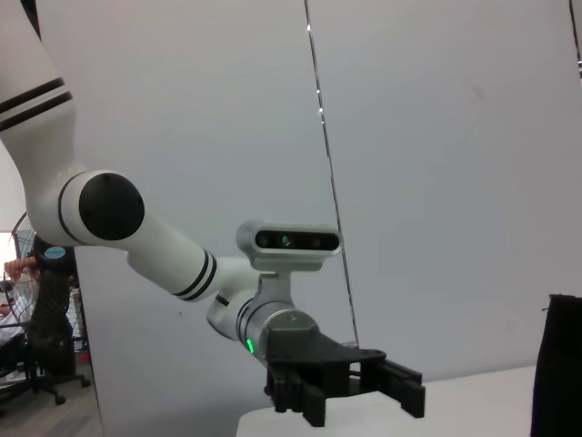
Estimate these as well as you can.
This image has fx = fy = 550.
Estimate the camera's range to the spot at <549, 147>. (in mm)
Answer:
Approximately 830 mm.
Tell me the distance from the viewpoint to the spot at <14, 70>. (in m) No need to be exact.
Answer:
Approximately 0.46 m.
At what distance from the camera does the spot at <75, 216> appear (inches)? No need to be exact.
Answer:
Approximately 17 in.
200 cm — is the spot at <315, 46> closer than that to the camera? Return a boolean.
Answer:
True
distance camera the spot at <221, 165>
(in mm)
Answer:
Approximately 815 mm.
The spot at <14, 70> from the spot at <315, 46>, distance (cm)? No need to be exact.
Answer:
Approximately 46 cm.
